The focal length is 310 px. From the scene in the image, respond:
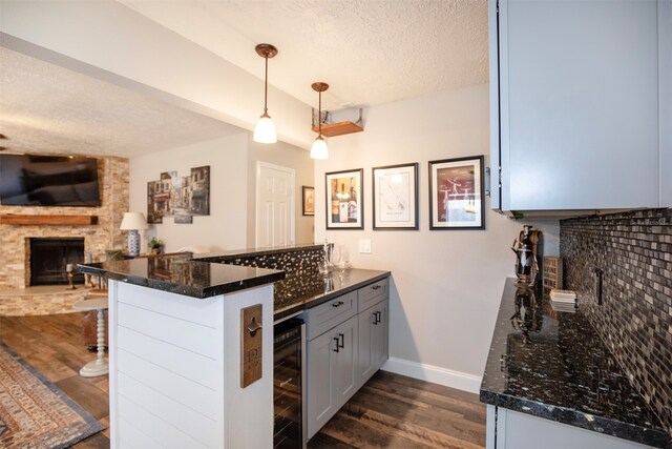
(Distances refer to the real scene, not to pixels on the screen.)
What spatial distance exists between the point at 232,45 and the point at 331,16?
68 centimetres

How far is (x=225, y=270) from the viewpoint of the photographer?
48.8 inches

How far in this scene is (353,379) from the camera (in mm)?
2176

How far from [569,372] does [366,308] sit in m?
1.57

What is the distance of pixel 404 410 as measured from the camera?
2.21m

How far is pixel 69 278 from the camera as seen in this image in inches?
204

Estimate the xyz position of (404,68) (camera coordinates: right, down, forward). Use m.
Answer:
(0.49, -1.11, 2.20)

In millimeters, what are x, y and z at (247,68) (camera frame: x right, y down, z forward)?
(-637, -1115, 2207)

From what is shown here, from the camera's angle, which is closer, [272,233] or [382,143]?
[382,143]

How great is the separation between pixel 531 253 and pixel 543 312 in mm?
753

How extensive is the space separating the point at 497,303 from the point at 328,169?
1917 millimetres

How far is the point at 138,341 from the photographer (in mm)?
1278

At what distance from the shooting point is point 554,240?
2248 mm

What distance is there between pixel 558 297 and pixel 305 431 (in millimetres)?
1541

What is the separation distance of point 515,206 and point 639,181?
0.80 feet

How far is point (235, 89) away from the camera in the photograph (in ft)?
7.47

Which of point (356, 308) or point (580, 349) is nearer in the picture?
point (580, 349)

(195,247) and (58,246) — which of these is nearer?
(195,247)

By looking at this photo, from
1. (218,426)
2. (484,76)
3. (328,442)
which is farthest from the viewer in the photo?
(484,76)

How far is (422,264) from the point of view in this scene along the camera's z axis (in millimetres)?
2688

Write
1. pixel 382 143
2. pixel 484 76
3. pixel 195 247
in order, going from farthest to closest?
pixel 195 247 → pixel 382 143 → pixel 484 76

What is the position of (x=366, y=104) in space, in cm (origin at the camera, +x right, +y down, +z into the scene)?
(29, -111, 286)

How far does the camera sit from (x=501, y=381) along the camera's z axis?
861mm
